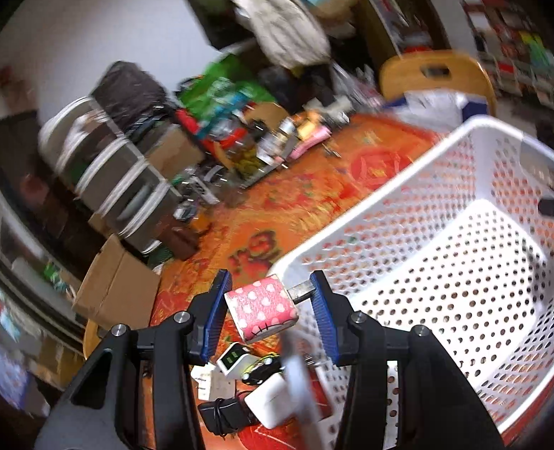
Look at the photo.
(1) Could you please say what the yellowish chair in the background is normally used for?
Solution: It is normally used for sitting on.
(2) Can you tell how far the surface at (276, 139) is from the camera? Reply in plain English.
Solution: It's roughly 0.633 meters from the lens.
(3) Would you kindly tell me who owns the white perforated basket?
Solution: I can't tell from the photo who owns the basket.
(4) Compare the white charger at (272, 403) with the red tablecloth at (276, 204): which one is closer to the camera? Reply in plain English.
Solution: It's the white charger.
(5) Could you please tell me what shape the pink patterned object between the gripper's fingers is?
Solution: Roughly a cube
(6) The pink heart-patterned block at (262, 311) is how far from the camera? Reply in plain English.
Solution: That's 0.100 meters.
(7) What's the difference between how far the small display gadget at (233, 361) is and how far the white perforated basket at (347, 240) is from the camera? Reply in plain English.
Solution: Just about 0.040 meters.
